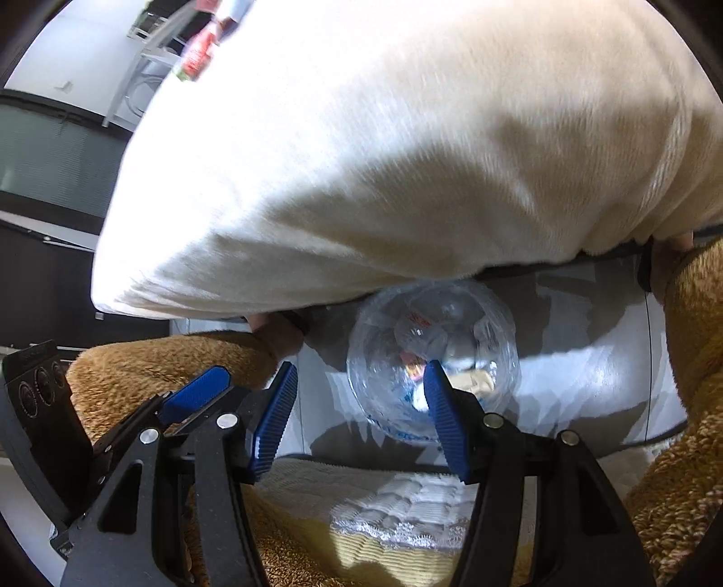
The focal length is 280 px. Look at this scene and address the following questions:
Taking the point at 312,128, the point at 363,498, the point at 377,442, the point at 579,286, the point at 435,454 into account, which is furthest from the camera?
the point at 377,442

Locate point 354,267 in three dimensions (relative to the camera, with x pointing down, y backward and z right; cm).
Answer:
(-2.0, -16.8, -0.2)

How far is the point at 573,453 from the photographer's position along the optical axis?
5.5 cm

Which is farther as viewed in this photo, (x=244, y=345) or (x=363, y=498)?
(x=244, y=345)

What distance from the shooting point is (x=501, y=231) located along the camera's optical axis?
0.390ft

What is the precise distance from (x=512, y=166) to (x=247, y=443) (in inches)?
4.83

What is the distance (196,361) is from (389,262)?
0.283m

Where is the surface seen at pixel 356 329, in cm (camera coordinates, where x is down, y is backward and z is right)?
(4.5, -43.5, -0.2)

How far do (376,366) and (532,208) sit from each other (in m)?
0.401

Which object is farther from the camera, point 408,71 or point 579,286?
point 579,286

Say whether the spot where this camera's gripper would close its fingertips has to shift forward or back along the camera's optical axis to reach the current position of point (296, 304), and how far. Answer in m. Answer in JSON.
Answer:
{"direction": "forward", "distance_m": 0.123}

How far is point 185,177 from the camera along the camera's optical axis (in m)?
0.128

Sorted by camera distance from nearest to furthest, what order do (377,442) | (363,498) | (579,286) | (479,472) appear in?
(479,472) → (363,498) → (579,286) → (377,442)

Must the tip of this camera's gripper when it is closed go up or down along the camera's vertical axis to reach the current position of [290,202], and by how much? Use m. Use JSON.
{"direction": "up", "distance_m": 0.076}

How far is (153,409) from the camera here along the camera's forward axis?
0.455 ft

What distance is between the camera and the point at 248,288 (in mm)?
200

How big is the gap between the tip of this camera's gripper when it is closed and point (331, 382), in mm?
523

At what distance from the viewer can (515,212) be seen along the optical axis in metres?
0.097

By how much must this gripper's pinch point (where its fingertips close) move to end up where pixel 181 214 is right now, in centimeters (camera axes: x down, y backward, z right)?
(-8.8, -0.6, -10.6)

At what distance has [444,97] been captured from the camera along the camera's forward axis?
63 mm

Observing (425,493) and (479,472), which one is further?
(425,493)

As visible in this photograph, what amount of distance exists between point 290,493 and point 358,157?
0.408 m

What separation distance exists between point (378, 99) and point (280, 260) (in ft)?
0.343

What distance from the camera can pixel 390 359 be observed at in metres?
0.498

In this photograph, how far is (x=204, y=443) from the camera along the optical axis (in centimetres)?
6.5

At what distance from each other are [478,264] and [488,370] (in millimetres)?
310

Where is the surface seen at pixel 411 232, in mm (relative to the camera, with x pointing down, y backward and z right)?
(-30, -121, 24)
